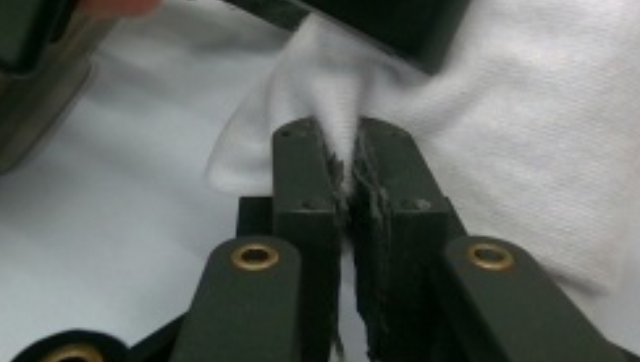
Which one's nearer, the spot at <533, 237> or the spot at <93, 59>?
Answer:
The spot at <533, 237>.
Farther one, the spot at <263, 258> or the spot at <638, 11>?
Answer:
The spot at <638, 11>.
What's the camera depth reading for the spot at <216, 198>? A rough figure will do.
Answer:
140 mm.
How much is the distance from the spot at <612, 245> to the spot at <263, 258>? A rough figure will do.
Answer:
64 mm.
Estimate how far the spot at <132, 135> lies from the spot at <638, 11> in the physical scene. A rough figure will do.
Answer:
119 mm.
